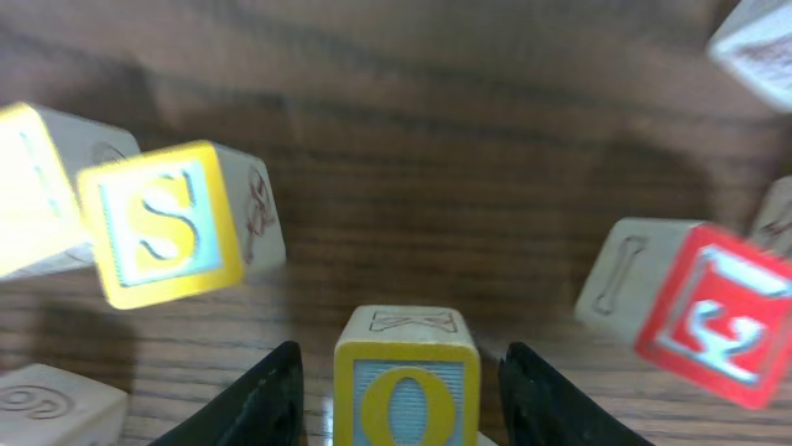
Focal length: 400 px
Which side of the image centre is crowded by the cube at 686,292, left or right?
Right.
If the arm on the image's left takes whichever of the two is further left, which does it take, the block at 408,363 or the cube at 686,292?
The block.
